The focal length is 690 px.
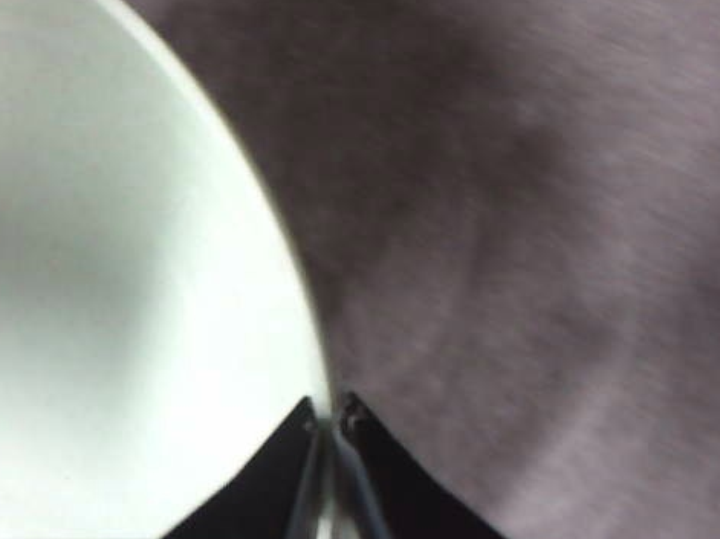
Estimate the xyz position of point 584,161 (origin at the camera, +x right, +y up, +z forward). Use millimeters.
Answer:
(56, 27, 177)

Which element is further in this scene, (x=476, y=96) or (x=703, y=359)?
(x=476, y=96)

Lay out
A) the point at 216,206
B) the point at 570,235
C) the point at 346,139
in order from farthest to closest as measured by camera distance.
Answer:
the point at 346,139, the point at 570,235, the point at 216,206

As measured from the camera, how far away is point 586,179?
0.579 feet

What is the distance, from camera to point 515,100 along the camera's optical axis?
18.4 centimetres

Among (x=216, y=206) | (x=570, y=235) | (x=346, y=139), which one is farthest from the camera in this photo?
(x=346, y=139)

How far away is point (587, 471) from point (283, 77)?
0.141m

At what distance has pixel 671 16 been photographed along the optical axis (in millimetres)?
170

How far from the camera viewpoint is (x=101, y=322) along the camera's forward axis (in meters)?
0.163

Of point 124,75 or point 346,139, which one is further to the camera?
point 346,139

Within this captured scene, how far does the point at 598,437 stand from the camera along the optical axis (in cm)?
17.4

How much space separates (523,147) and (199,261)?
89 millimetres

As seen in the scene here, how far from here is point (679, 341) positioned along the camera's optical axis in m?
0.168

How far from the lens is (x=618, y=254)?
17.3cm

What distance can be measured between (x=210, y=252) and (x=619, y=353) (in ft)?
0.335

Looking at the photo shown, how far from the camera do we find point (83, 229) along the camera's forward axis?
0.161 meters

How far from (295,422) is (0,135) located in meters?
0.105

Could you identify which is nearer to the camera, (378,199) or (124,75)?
(124,75)

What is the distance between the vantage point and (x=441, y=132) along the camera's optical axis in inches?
7.53

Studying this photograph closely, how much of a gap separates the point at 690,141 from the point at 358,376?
4.08 inches

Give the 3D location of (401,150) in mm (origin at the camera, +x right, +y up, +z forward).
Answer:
(12, 34, 195)

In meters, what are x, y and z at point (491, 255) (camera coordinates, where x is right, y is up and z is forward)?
(0.035, 0.004, 0.185)

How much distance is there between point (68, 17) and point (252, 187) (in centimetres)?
5.7
